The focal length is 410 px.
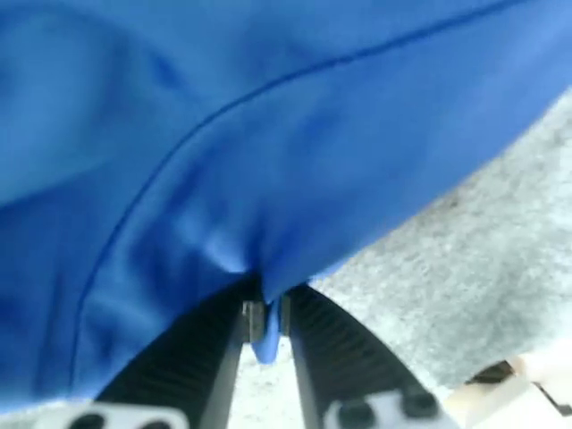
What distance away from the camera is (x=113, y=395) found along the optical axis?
0.266 ft

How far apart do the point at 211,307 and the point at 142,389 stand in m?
0.032

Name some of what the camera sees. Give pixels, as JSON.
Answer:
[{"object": "blue shirt", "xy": [224, 152]}]

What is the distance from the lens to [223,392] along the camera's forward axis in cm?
9.6

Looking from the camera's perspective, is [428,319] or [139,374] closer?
[139,374]

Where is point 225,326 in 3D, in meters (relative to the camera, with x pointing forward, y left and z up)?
(0.104, 0.013, -0.030)

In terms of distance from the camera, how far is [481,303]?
167 mm

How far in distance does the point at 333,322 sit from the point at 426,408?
3.3 centimetres

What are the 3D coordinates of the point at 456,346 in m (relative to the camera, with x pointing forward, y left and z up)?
(0.180, -0.079, -0.060)

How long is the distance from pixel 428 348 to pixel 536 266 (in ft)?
0.179

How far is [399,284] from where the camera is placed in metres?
0.143

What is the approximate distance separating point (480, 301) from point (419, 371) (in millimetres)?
45

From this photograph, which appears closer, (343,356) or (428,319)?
(343,356)

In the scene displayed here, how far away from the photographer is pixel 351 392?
82 mm

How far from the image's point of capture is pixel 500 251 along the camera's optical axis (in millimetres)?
149

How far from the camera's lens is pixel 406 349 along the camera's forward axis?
172 mm

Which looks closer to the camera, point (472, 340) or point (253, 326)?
point (253, 326)

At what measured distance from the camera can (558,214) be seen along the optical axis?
144mm
